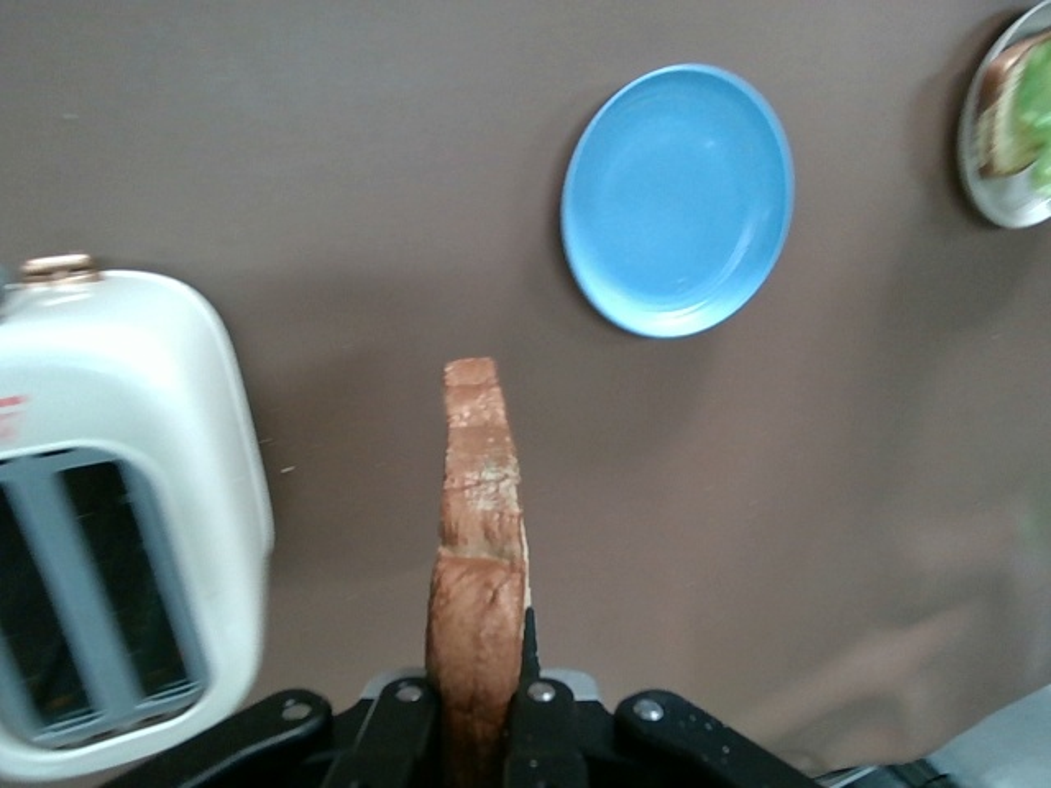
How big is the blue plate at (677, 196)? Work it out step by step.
Real span: about 19.6 cm
Edge pixels: (677, 66), (677, 335)
Apparent span = 335 - 66 = 269 px
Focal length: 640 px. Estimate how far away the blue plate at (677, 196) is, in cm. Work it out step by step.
Distance from the camera = focal length * real span / apparent span = 640 * 19.6 / 269 = 46.6 cm
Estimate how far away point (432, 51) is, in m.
0.41
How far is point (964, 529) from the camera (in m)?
0.78
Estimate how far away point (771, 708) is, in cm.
75.3
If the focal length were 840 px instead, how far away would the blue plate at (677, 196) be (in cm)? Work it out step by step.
Distance from the camera = focal length * real span / apparent span = 840 * 19.6 / 269 = 61.2 cm
